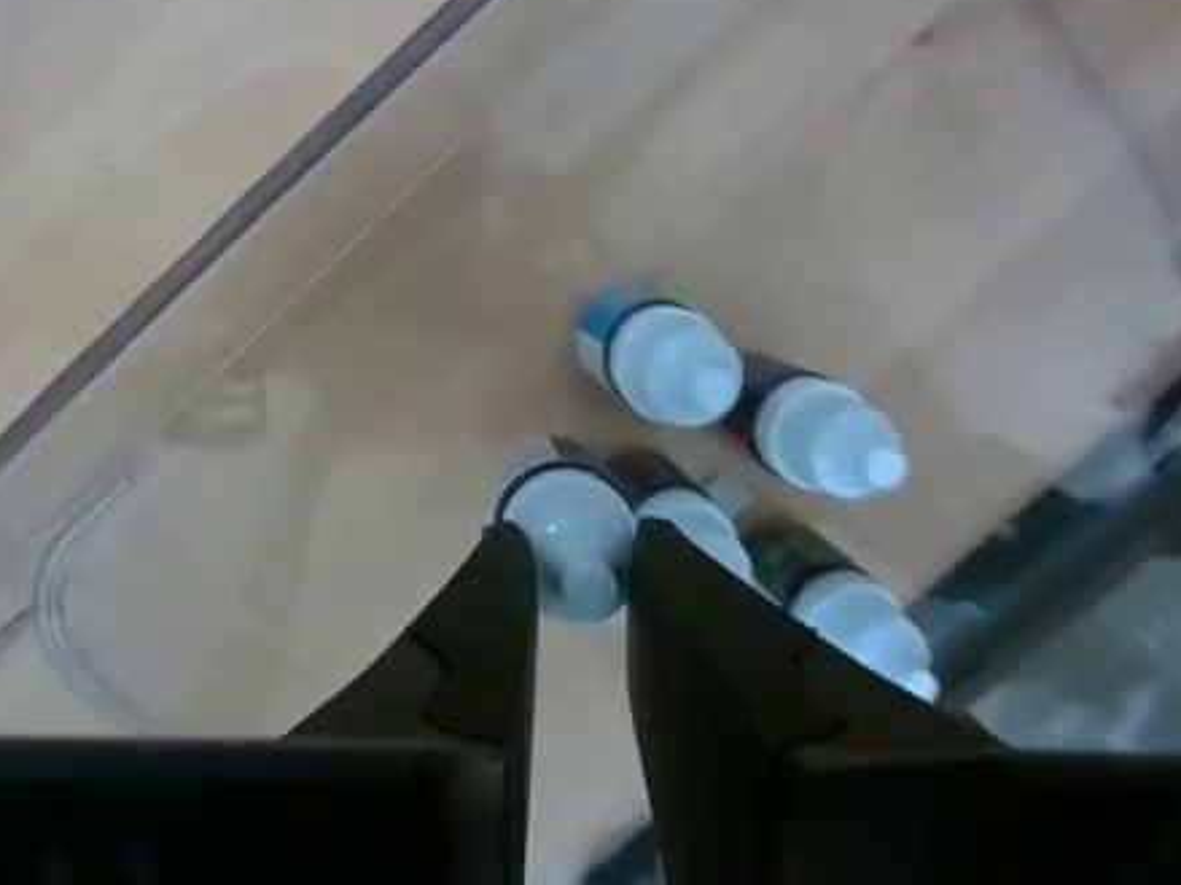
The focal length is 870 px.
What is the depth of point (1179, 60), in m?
0.166
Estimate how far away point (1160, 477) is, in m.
0.185
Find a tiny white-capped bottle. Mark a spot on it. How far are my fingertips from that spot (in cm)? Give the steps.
Where the fingertips would meet: pixel (548, 563), depth ≈ 11.0 cm
Tiny white-capped bottle: pixel (660, 356), depth ≈ 12.8 cm
Ahead = object depth - fingertip depth = 12.8 - 11.0 = 1.8 cm
Right of the fingertips ≈ 1.8 cm
Down from the fingertips ≈ -2.7 cm
Total distance = √(ahead² + right² + down²) = √(1.8² + 1.8² + (-2.7)²) = 3.7 cm
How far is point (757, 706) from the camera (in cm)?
6.1
